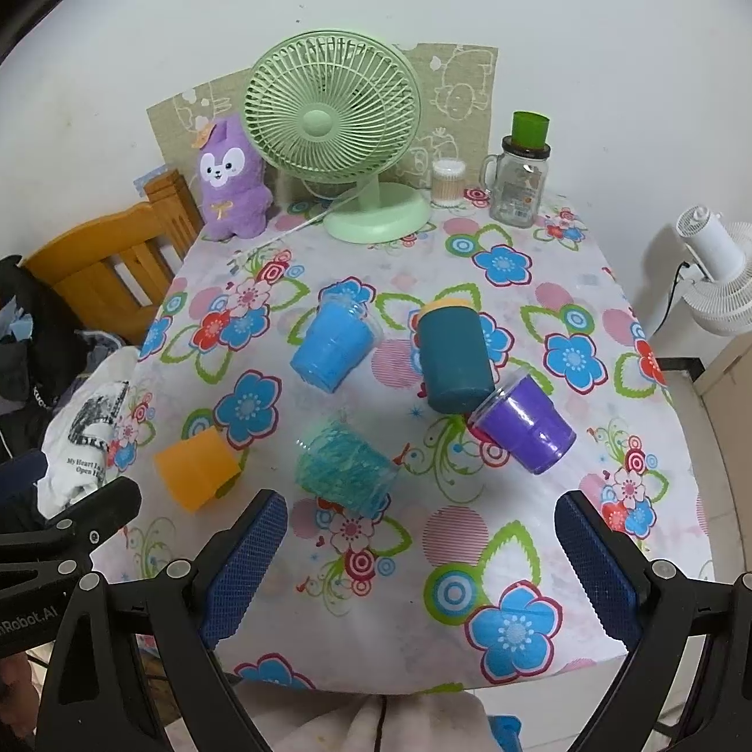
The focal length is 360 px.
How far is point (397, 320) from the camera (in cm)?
41.1
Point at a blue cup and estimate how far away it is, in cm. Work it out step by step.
Location: (341, 335)
Opposite edges: (307, 329), (364, 357)
Size in pixels = sqrt((364 - 307)^2 + (357 - 329)^2) = 64 px
True size ≈ 6.3 cm
Distance = focal length * true size / size in pixels = 360 * 6.3 / 64 = 35.4 cm
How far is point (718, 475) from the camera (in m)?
1.017
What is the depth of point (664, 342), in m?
1.071
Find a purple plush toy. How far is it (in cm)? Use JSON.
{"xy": [235, 196], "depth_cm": 44.8}
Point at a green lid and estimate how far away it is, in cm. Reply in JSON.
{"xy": [530, 126], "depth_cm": 36.5}
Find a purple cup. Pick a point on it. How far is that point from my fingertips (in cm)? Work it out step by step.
Where the fingertips would meet: pixel (422, 494), depth ≈ 12.9 cm
Purple cup: pixel (517, 416), depth ≈ 28.2 cm
Forward = object depth - fingertip depth = 28.2 - 12.9 = 15.3 cm
Right of the fingertips ≈ 7.8 cm
Down from the fingertips ≈ -2.0 cm
Distance = sqrt(forward^2 + right^2 + down^2) = sqrt(15.3^2 + 7.8^2 + (-2.0)^2) = 17.3 cm
